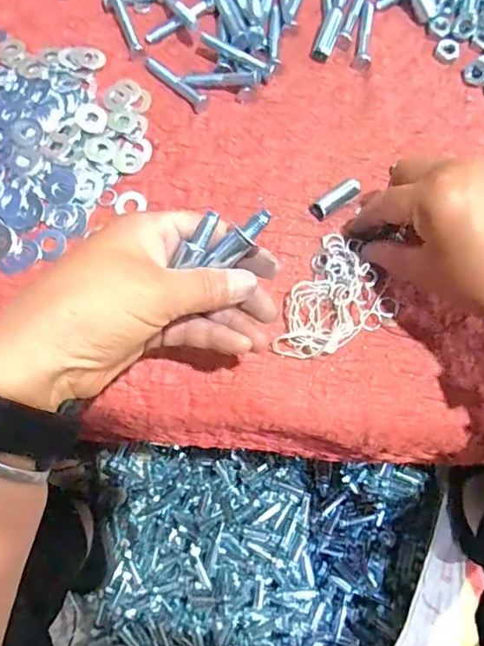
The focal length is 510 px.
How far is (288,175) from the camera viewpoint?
348 mm

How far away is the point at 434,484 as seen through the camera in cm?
70.9

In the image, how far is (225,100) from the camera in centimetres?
36.4

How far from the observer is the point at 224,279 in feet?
0.831

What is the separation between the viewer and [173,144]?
0.356 meters

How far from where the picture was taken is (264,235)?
33.3 cm

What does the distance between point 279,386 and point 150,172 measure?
17.4cm

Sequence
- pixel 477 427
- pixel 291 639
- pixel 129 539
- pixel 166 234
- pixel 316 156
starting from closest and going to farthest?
1. pixel 166 234
2. pixel 477 427
3. pixel 316 156
4. pixel 291 639
5. pixel 129 539

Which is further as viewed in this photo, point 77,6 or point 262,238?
point 77,6

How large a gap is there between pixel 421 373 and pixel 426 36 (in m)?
0.257

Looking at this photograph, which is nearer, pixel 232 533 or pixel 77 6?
pixel 77 6

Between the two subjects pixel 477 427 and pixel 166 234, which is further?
pixel 477 427

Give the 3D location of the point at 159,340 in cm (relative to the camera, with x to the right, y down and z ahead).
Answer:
(-4.5, 0.9, 27.5)

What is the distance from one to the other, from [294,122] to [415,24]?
0.421 ft

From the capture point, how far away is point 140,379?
31.6 cm

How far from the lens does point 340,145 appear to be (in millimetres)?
360

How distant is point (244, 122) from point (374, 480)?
0.509 metres

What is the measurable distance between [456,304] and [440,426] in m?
0.078

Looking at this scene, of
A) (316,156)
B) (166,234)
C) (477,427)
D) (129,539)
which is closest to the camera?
(166,234)

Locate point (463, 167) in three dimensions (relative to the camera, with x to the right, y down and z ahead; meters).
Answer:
(0.112, -0.078, 0.255)

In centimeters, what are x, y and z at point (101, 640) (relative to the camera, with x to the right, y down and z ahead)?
(-18.9, 42.6, 68.0)

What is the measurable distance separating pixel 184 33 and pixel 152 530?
604 millimetres

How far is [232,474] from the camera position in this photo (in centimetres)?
65.8
